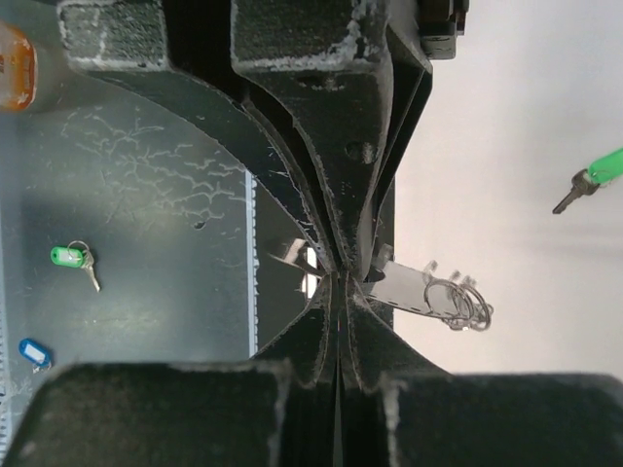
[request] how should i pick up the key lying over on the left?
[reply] grab it by its plastic tag and lift it gently so the ring doesn't snag on anything.
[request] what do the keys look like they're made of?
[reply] they look like they're made of metal.
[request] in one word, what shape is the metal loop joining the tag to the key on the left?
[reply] round
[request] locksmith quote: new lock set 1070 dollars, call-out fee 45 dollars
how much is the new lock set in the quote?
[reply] 1070 dollars
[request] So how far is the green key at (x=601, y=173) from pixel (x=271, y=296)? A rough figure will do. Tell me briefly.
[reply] Roughly 14 inches.
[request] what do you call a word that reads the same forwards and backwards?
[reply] a palindrome
